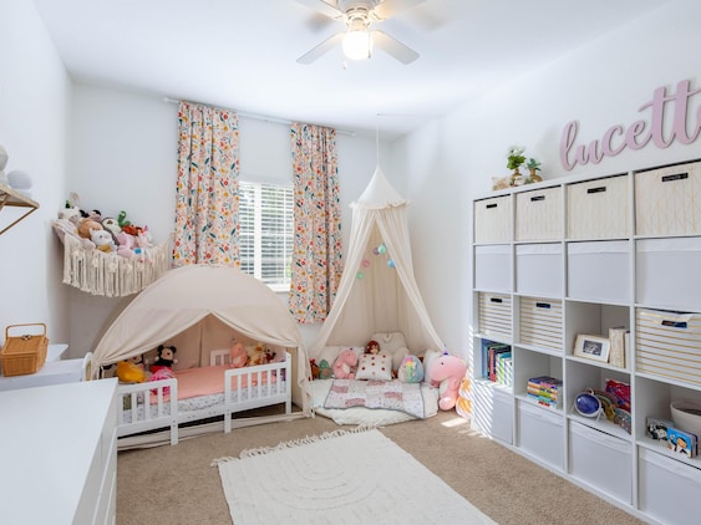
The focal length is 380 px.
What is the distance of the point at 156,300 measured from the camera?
2.82 m

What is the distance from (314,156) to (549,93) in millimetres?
2363

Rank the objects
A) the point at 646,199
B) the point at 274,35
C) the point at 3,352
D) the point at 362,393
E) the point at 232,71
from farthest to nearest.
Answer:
the point at 362,393 → the point at 232,71 → the point at 274,35 → the point at 646,199 → the point at 3,352

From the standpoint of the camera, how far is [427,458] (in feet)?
8.61

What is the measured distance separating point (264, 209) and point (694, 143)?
3.51m

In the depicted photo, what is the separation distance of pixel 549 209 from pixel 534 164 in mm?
507

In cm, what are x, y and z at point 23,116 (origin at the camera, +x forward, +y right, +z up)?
(204, -178, 79)

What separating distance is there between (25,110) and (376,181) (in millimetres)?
2818

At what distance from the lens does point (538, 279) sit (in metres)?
2.62

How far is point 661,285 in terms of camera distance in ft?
6.51

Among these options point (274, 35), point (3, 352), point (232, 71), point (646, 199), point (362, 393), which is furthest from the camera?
point (362, 393)

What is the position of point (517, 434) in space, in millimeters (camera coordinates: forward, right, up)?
(2755, 1205, -1247)

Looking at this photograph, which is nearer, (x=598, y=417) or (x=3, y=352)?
(x=3, y=352)

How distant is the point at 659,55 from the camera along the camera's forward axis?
229cm

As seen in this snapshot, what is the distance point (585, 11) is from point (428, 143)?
1998 mm

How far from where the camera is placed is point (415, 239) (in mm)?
4463

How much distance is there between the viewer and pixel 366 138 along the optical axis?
4.68 meters

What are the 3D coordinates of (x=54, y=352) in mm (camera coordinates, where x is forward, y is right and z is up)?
(2155, -1703, -519)

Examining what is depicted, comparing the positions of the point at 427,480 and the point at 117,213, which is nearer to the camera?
the point at 427,480

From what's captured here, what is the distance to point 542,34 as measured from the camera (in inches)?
101

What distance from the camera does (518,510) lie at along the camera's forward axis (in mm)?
2081

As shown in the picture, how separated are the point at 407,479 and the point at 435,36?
2898 millimetres
